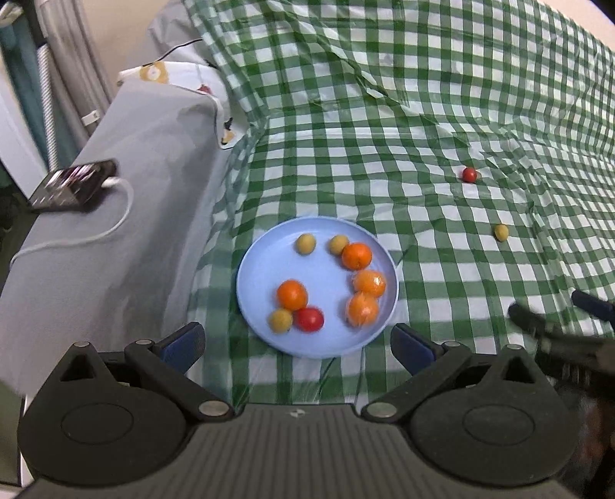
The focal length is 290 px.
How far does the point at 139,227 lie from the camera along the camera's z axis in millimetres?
286

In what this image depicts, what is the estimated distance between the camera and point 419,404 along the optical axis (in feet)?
0.200

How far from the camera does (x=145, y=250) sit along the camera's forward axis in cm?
29.2

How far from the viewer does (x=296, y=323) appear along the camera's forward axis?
0.325m

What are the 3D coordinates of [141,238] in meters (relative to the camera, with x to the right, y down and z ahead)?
(-0.177, -0.019, 0.287)

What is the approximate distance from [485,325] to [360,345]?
0.179 meters

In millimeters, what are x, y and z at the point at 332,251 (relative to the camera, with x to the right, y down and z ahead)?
(44, -6, 381)

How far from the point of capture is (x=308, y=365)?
0.303 m

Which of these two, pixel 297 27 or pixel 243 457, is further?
pixel 297 27

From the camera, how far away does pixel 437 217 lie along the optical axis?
42.0 cm

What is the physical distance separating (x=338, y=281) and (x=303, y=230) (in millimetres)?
89

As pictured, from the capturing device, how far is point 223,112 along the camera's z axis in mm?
501

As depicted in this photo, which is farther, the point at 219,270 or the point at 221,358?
the point at 219,270

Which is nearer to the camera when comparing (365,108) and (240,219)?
(240,219)

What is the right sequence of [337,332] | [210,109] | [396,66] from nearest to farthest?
[337,332] < [210,109] < [396,66]

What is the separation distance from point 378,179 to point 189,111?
33.9 cm

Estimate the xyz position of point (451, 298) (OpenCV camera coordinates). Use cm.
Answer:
(20.2, 5.7, 33.8)

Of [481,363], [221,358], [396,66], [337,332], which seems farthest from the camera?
[396,66]

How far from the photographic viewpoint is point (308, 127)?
566 mm

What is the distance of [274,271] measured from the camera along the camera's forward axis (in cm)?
37.0

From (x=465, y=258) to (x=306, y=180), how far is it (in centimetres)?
28.6

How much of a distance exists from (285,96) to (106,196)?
1.483 ft

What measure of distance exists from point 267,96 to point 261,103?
6.1cm
